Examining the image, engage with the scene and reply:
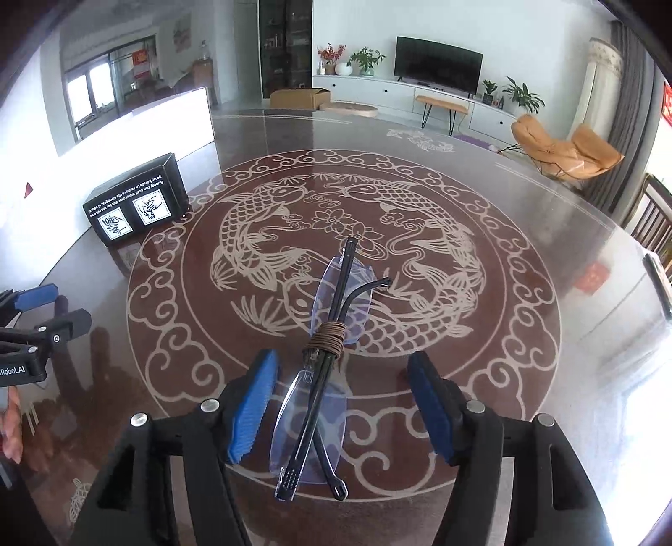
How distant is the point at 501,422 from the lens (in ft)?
0.200

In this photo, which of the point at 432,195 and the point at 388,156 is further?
the point at 388,156

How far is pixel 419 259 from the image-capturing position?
7.26 inches

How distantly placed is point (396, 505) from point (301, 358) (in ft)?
0.302

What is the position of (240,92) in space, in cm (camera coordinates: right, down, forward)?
(-168.9, -330.2, 319.3)

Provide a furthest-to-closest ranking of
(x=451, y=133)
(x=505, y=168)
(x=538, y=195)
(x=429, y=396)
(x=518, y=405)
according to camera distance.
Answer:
(x=451, y=133)
(x=505, y=168)
(x=538, y=195)
(x=518, y=405)
(x=429, y=396)

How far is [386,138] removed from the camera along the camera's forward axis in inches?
13.96

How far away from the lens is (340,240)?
195mm

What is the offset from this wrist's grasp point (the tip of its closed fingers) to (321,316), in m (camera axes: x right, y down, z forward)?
(-0.013, -0.020, 0.023)

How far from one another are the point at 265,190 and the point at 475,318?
221 mm

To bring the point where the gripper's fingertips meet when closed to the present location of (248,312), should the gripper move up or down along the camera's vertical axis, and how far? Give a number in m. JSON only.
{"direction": "up", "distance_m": 0.022}

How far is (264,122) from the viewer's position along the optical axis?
424mm

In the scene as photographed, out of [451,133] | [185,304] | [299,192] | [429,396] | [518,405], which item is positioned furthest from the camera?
[451,133]

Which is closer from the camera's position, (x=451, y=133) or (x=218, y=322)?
(x=218, y=322)

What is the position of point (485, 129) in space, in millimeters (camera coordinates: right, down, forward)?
(1452, -1593, 1941)

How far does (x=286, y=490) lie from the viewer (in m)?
0.077

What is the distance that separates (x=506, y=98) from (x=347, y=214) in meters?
2.886

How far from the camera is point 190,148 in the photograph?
32.8cm

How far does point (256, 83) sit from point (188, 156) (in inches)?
166.90

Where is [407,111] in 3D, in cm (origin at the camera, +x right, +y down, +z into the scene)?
(69.9, -185.8, 220.0)

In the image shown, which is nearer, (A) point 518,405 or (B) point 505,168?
(A) point 518,405

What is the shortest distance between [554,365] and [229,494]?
7.62 inches

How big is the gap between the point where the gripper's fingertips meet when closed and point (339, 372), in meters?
0.008

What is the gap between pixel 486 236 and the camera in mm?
207

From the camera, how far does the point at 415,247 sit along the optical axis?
192 millimetres

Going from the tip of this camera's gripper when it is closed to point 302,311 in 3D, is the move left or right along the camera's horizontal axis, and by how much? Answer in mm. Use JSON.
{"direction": "left", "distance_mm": 24}

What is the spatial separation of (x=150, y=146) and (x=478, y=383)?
460 millimetres
